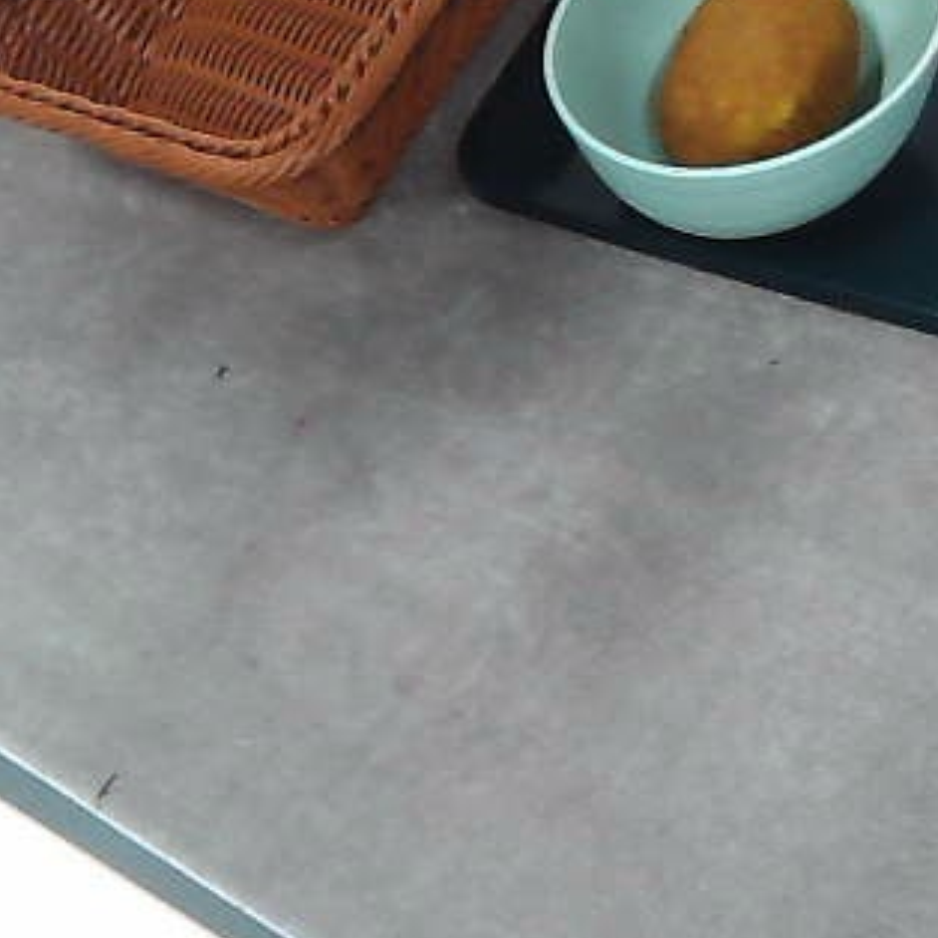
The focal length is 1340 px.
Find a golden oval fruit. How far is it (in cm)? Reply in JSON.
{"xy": [757, 70], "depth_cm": 40.5}
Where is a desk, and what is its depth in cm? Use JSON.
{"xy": [503, 646], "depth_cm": 40.5}
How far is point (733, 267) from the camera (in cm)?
43.5
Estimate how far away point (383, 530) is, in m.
0.434
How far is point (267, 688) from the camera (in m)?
0.423
